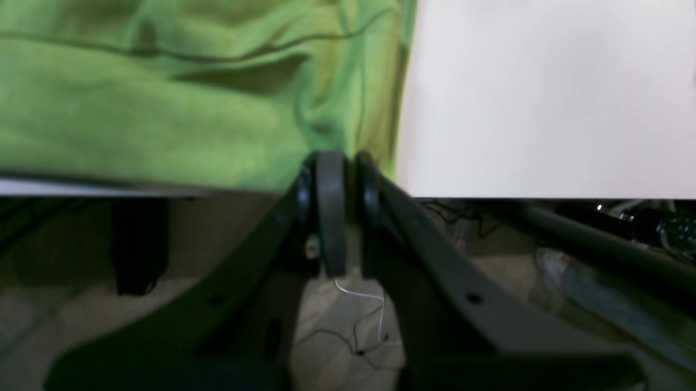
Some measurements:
### whether the point near (163, 108) is farther from the viewer than the spot at pixel (576, 55)
Reply YES or NO.
NO

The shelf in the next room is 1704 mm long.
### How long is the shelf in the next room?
The shelf in the next room is 1704 mm long.

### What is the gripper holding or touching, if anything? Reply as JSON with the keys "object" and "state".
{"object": "green cloth", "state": "the fingertips are at the edge of the cloth and appear to be touching or pinching it"}

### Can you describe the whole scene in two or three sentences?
A crumpled green cloth lies on a white tabletop, with dark gripper fingers reaching toward it at the table's edge. Below the edge, the floor is visible with some thin cables and dark objects on it. The image is somewhat blurry.

### depth from camera for the spot at pixel (667, 38)
Roughly is fine. Spell it out.
nineteen centimetres

